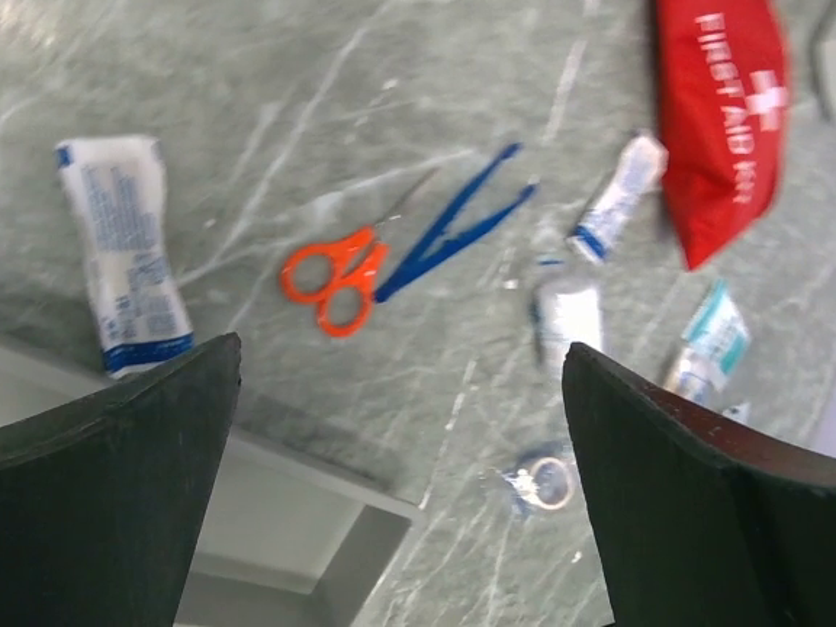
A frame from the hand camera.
> The white plaster packet located at (112,177) - right of the hand or not?
Options: No | Yes
No
> Lateral offset, tool tip to the blue-and-white packet located at (642,166)?
Options: right 14 centimetres | left 14 centimetres
right 14 centimetres
> How long is a straight line from the fingertips to the red pouch located at (724,86)?
Options: 28 centimetres | 14 centimetres | 7 centimetres | 3 centimetres
28 centimetres
